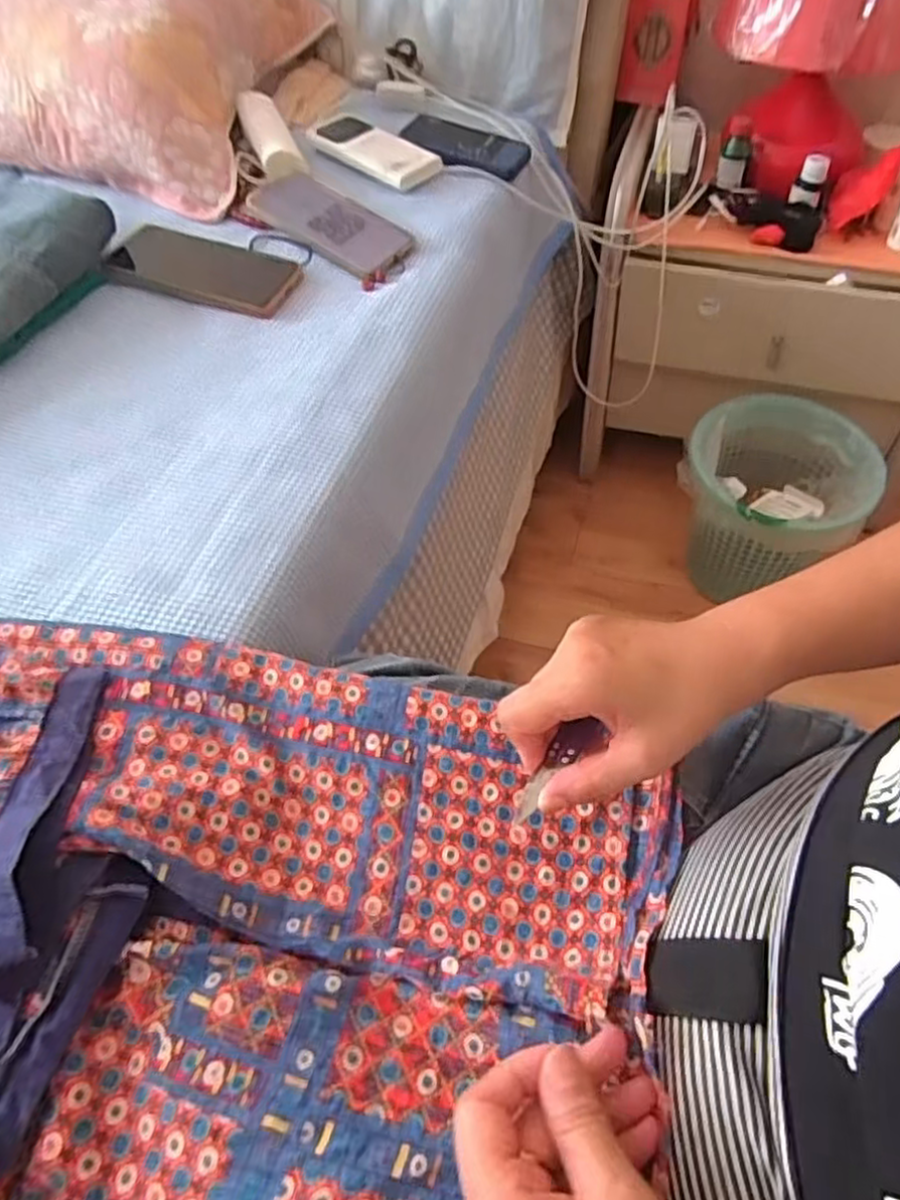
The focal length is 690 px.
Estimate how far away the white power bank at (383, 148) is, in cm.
76.6
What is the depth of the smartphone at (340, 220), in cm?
70.0
